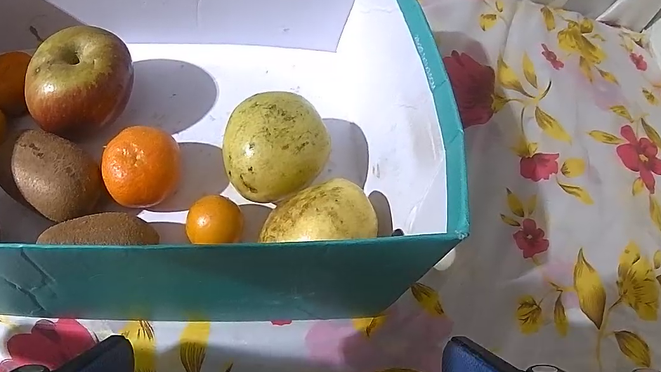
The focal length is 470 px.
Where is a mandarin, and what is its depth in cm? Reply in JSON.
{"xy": [140, 164], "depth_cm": 23.7}
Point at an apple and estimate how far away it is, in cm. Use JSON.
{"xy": [80, 75], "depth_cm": 23.1}
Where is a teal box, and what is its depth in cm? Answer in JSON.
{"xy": [224, 12], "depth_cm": 29.6}
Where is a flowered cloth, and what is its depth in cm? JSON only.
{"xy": [605, 258], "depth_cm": 29.5}
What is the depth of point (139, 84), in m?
0.299
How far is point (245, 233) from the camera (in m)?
0.258
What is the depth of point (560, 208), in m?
0.306
